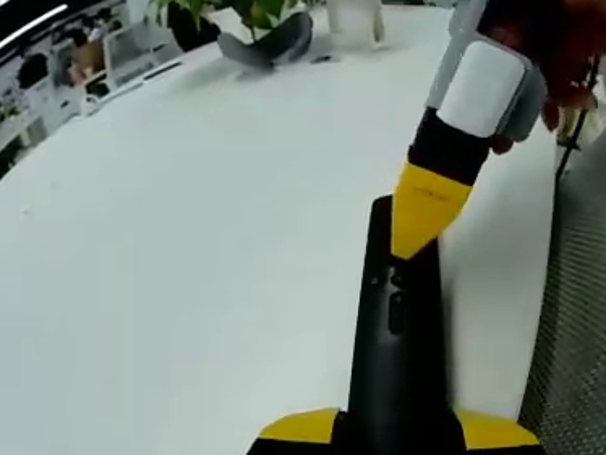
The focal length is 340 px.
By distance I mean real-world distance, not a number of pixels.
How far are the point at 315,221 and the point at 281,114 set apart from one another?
20.1cm

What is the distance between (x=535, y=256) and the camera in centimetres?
15.7

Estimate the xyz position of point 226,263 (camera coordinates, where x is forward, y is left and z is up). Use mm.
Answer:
(208, 48, -21)

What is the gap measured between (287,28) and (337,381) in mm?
596

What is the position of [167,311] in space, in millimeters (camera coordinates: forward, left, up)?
(190, 83, -47)

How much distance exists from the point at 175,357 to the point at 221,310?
3.7 cm

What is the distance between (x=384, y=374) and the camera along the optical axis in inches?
4.67

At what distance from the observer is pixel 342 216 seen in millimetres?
217

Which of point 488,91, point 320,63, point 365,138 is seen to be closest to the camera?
point 488,91

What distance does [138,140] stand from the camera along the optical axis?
1.433 ft

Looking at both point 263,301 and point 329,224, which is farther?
point 329,224

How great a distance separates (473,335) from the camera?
13.4cm

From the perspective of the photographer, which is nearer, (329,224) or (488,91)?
(488,91)

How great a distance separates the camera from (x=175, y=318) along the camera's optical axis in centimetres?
18.5

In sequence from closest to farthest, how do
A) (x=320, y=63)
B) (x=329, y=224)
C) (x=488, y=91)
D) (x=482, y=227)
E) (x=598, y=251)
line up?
(x=488, y=91) → (x=598, y=251) → (x=482, y=227) → (x=329, y=224) → (x=320, y=63)

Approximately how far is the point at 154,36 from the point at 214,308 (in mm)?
3084

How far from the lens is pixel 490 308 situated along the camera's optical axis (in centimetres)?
14.2

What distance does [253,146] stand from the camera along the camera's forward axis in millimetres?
322

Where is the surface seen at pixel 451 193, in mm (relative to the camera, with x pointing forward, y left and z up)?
(116, -54, 13)

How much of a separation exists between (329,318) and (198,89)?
0.532m

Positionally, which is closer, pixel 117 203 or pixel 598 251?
pixel 598 251

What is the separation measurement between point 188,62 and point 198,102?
0.504m

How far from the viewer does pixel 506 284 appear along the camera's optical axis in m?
0.149
